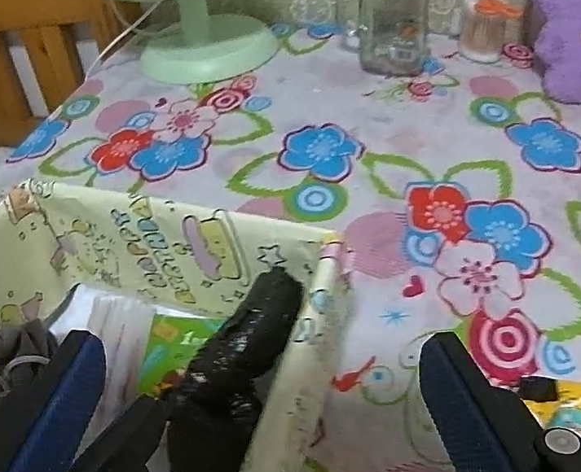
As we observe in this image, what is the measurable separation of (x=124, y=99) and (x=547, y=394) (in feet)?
1.632

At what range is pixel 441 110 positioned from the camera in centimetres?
47.4

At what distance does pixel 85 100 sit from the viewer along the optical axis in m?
0.538

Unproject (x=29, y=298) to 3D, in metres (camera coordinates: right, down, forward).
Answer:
(-0.162, 0.041, 0.282)

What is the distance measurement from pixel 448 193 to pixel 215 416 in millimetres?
266

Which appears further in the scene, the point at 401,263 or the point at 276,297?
the point at 401,263

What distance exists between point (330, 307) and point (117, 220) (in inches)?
4.98

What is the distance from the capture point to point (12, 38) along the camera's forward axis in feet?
2.445

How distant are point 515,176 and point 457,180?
55mm

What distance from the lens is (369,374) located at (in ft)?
0.932

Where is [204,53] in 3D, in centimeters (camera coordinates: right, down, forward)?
(-9.8, -21.2, 54.9)

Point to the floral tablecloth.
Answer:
[429,138]

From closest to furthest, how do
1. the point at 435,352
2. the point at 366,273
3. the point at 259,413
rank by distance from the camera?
the point at 435,352 → the point at 259,413 → the point at 366,273

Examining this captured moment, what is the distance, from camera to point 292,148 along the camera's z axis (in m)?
0.441

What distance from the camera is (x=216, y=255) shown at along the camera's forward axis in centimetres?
25.5

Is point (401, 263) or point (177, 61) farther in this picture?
point (177, 61)

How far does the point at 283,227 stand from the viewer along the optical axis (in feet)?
0.771

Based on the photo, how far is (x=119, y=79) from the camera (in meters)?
0.567
